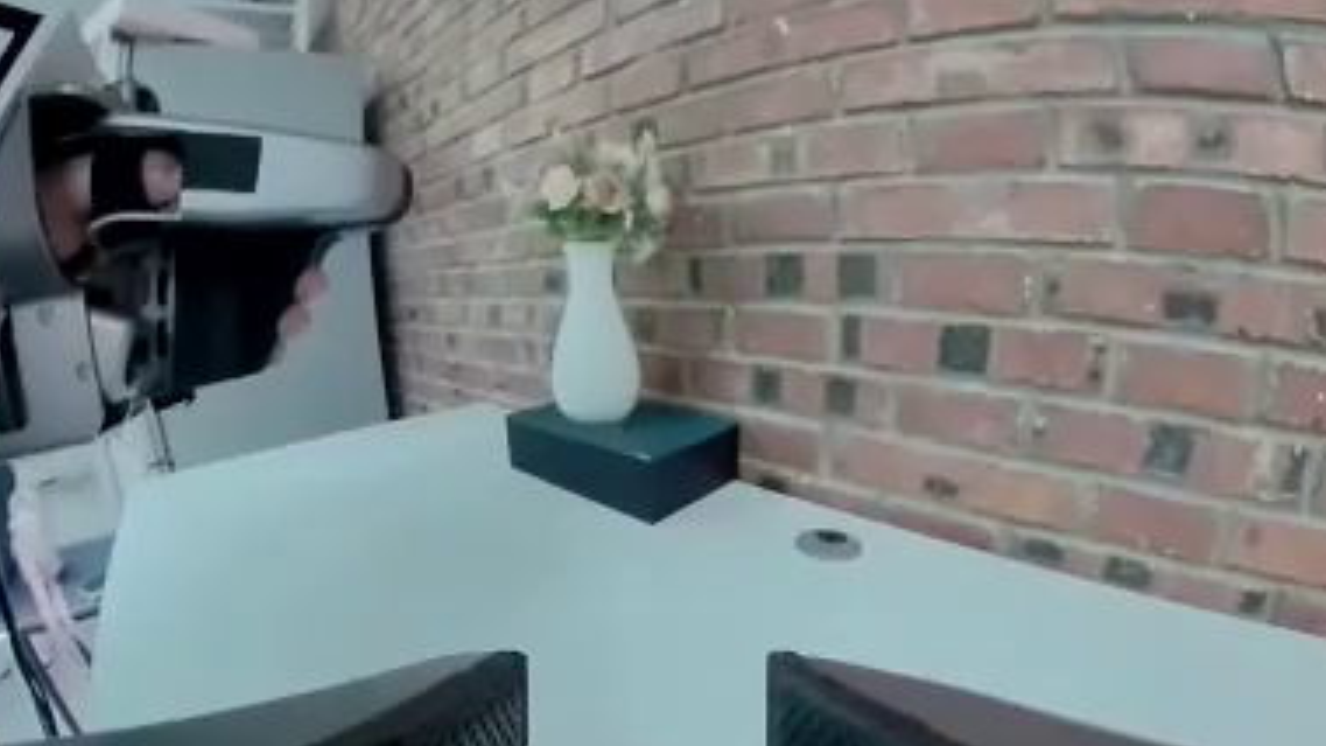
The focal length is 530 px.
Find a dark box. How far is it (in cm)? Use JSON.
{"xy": [659, 460], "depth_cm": 50.7}
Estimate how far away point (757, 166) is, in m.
0.530
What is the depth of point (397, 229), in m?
1.192
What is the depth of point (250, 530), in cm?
50.0
